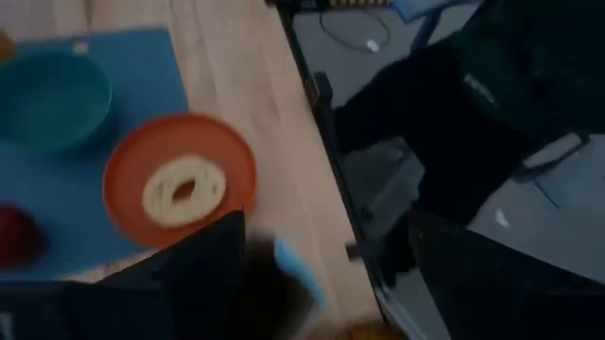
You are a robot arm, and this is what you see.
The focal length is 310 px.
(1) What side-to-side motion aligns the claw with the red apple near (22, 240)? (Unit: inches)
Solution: left 12.7 inches
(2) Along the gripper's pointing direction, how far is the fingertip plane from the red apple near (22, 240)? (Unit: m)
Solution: approximately 0.193 metres
